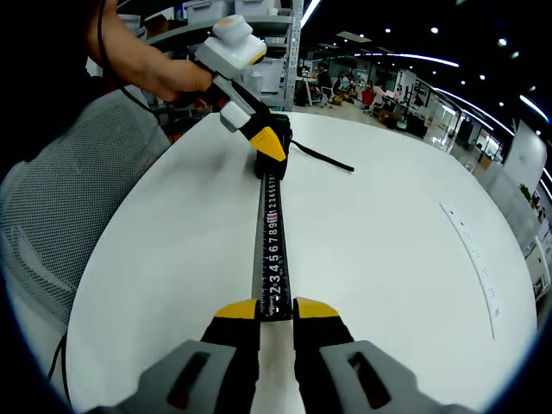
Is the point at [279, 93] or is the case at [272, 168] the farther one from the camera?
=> The point at [279, 93].
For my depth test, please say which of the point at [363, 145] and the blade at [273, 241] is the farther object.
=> The point at [363, 145].
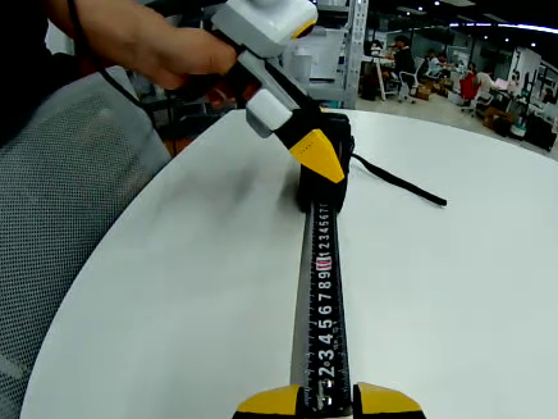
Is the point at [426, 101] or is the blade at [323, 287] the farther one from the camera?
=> The point at [426, 101].
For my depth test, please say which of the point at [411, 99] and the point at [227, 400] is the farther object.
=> The point at [411, 99].
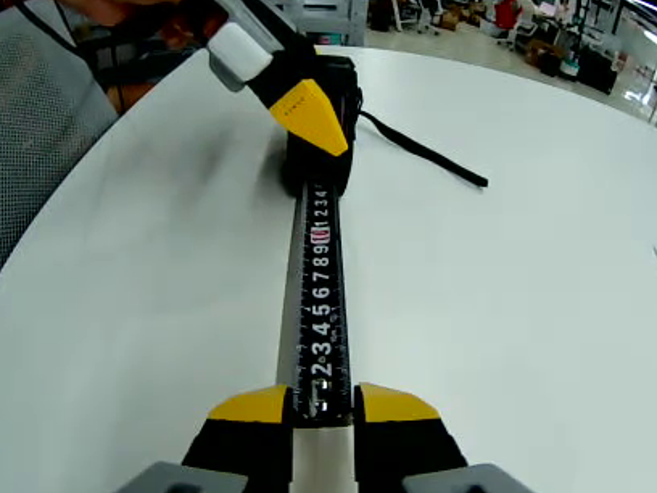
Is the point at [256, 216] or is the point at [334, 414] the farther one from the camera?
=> The point at [256, 216].
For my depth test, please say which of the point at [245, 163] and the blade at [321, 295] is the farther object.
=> The point at [245, 163].
